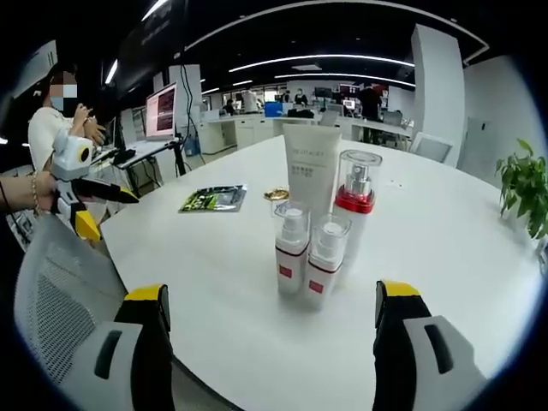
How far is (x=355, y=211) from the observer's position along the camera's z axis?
0.152 meters

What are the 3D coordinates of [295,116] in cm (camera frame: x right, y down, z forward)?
(36.8, -135.5, 250.0)

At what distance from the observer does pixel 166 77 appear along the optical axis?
57.0 cm

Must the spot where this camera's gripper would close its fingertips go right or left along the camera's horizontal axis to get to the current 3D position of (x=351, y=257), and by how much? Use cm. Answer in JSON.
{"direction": "right", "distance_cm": 7.7}

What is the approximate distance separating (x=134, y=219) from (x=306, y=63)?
239.59 inches

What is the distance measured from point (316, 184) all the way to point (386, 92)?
658.7 cm

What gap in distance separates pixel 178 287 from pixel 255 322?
127 millimetres

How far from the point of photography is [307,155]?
17.1 centimetres

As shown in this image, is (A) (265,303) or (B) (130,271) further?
(B) (130,271)

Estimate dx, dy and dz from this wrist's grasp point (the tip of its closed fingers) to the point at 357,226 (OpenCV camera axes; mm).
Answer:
(70, -36, 29)

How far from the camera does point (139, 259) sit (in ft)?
0.870

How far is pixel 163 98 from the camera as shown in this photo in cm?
57.4

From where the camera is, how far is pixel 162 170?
1.863m

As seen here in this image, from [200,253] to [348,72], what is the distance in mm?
6452

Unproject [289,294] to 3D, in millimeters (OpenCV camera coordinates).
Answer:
(23, 113, 213)

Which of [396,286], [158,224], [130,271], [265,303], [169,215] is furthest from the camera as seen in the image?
[169,215]

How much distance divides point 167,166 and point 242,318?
2.195 metres

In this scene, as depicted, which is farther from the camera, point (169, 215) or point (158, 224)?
point (169, 215)

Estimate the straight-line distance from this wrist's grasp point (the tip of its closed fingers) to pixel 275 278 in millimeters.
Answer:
118

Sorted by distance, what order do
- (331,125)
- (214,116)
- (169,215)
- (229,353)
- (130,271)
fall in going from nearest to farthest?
(229,353) → (130,271) → (169,215) → (331,125) → (214,116)

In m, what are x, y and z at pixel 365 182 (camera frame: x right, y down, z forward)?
(0.083, -0.021, 0.145)

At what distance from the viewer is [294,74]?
4760mm

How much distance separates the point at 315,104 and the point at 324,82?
1.175 m

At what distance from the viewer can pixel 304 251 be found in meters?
0.168

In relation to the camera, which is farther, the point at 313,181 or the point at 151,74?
the point at 151,74

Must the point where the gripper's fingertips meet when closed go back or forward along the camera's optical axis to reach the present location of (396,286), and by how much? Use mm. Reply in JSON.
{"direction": "back", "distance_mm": 46}

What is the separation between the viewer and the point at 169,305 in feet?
0.637
